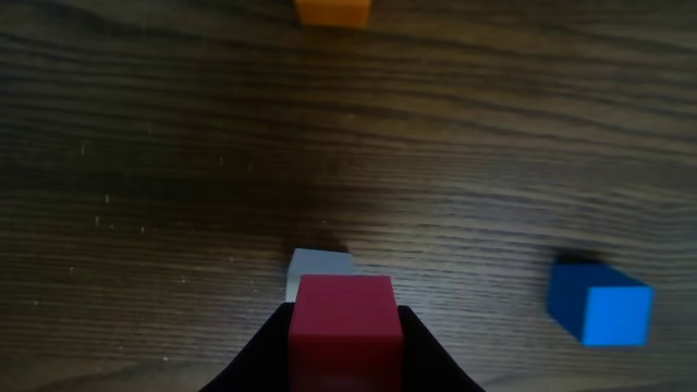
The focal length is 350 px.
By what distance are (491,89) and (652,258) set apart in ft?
0.373

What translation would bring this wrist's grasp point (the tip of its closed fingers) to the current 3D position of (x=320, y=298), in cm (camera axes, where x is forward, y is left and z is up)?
(-0.8, 0.6, 1.0)

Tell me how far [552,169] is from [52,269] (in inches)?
9.26

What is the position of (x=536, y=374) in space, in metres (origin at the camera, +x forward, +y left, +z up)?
(0.177, -0.099, -0.090)

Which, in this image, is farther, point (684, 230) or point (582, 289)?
point (684, 230)

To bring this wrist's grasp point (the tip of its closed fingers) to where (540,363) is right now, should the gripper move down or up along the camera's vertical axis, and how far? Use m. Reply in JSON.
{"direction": "down", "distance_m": 0.048}

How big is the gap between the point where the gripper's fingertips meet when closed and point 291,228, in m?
0.072

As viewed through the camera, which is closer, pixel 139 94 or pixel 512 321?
pixel 139 94

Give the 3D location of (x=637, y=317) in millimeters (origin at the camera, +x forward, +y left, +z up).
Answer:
(143, -121, -49)

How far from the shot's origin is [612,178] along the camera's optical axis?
0.161 meters

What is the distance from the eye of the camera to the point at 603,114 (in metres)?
0.156

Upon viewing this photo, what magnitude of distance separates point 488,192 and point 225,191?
119 millimetres

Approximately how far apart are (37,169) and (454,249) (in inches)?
7.54

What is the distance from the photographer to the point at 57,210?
0.158 meters

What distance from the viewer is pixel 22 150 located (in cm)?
15.3

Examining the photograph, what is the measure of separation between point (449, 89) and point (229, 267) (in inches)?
5.02

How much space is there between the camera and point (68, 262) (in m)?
0.162

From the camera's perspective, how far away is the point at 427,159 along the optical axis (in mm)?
158

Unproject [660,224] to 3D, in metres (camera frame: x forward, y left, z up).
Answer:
(0.165, -0.151, -0.013)

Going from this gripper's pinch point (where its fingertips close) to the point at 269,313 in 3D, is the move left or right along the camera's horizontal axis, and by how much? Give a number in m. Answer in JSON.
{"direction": "left", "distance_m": 0.034}

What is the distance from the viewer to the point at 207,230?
161 millimetres

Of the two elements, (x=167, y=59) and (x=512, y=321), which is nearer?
(x=167, y=59)

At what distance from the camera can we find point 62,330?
0.167 metres

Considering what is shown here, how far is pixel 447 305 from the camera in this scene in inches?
6.68
